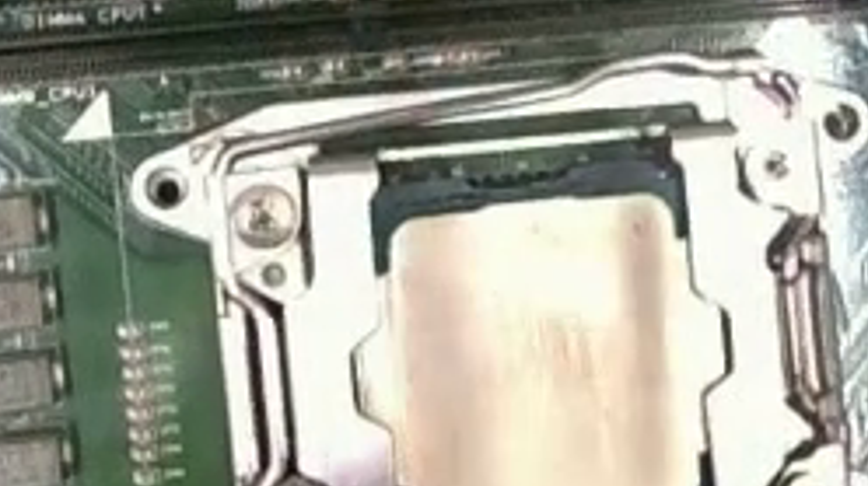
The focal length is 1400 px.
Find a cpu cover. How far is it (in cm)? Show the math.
Location: (330, 379)
Opposite edges: (228, 397), (832, 322)
Span in the image = √((832 − 228)² + (397 − 322)²) = 609 px
Physical span ≈ 8.2 cm
Distance from the camera = focal length × physical span / span in the image = 1400 × 8.2 / 609 = 18.9 cm
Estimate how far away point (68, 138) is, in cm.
18.3
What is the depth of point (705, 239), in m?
0.187
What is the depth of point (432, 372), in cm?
18.1
